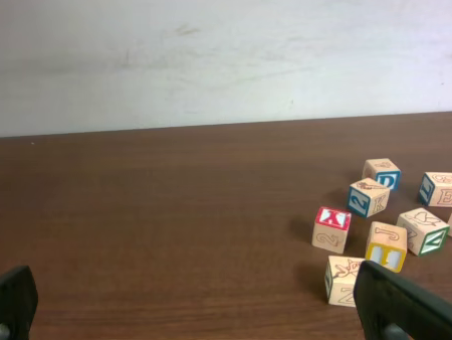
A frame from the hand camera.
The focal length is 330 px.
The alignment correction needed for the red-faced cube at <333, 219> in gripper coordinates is 136 mm to the right and 120 mm down.
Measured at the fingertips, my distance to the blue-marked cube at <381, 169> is 377 mm.
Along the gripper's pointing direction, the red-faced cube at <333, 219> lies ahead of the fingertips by 198 mm.
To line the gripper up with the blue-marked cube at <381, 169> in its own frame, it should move 224 mm to the right and 107 mm down.
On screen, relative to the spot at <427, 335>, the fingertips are higher.
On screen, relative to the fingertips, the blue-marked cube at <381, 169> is higher.
